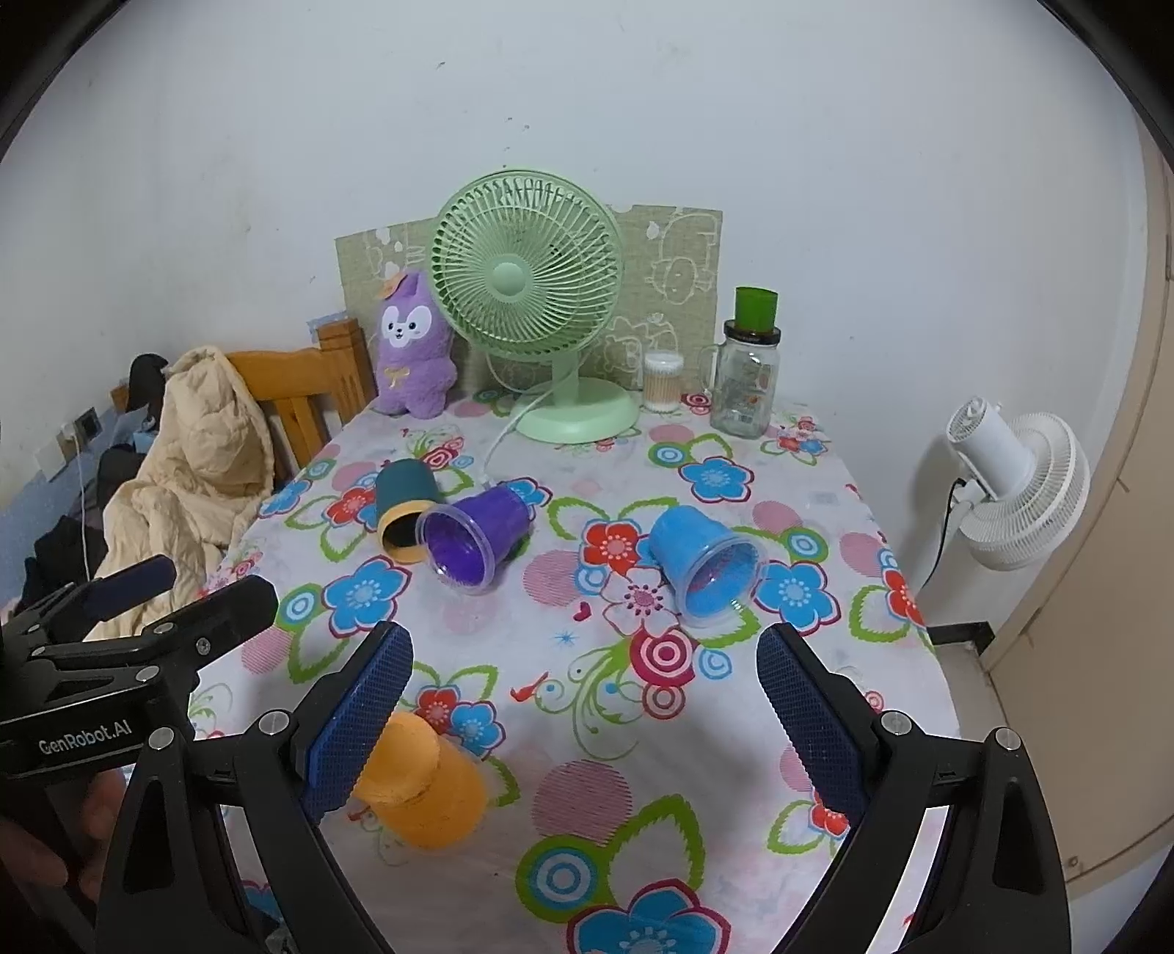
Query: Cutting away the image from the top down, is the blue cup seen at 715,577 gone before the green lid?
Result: No.
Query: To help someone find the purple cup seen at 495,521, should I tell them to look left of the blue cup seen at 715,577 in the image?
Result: Yes.
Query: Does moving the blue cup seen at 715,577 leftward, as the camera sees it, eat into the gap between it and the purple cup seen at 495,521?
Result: Yes.
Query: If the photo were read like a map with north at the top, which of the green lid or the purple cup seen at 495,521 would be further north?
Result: The green lid.
